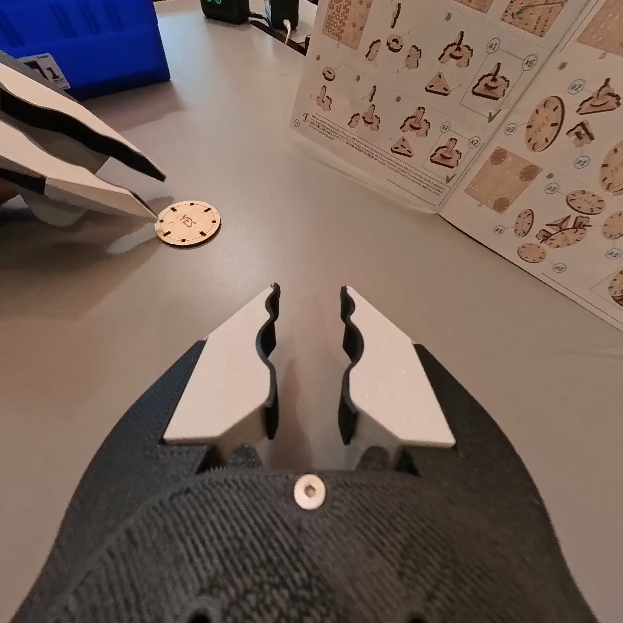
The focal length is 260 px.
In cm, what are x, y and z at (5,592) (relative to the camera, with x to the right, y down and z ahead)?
(-13.3, 12.2, 11.4)

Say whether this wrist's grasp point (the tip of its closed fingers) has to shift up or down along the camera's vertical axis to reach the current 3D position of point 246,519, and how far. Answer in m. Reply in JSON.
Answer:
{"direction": "down", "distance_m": 0.051}

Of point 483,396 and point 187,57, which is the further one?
point 187,57

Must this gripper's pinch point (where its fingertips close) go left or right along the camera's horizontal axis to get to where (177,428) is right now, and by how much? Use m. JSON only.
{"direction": "left", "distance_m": 0.033}

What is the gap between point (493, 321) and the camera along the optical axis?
19.7 centimetres

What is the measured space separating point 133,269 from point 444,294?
9.52 inches

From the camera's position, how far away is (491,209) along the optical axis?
221 mm

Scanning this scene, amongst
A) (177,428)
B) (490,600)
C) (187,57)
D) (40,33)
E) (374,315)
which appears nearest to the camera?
(490,600)

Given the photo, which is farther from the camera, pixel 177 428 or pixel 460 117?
pixel 460 117

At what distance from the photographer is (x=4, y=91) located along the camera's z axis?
0.158m

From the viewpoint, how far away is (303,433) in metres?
0.152

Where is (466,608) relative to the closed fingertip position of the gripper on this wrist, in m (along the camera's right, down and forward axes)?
(0.022, 0.057, -0.115)

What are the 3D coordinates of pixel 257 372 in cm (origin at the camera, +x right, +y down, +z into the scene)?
(-1.7, 1.9, 8.1)

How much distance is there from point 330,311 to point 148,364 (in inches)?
4.89

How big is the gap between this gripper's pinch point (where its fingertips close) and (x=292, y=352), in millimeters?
50

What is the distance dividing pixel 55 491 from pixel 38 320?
0.109 metres

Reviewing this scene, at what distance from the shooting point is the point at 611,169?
17.3 cm

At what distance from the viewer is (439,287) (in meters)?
0.209

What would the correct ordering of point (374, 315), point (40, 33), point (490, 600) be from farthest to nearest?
point (40, 33) → point (374, 315) → point (490, 600)

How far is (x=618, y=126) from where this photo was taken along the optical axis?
164 millimetres

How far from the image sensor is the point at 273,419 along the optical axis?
0.077m

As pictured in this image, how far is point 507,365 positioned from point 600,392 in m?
0.060

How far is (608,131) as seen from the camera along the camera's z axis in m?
0.167

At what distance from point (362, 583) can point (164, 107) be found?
1.422 feet

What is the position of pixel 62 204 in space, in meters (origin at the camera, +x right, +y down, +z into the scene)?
(-0.173, -0.074, 0.182)

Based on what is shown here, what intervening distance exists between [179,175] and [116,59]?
0.183 meters

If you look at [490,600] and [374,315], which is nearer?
[490,600]
